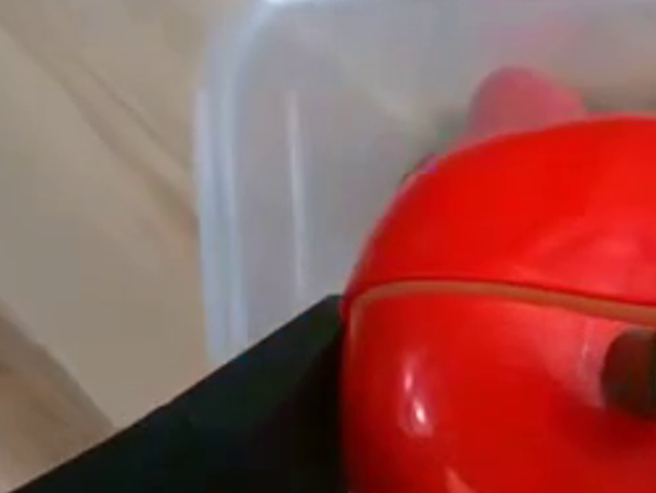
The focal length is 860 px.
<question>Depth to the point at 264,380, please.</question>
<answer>The camera depth at the point at 264,380 is 8.4 cm.</answer>
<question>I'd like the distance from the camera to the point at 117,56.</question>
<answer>The camera is separated from the point at 117,56 by 28.8 cm.</answer>
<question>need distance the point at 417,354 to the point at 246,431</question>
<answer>The straight-line distance between the point at 417,354 and the point at 246,431 is 1.6 cm.</answer>
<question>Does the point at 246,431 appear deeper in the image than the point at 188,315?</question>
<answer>no</answer>
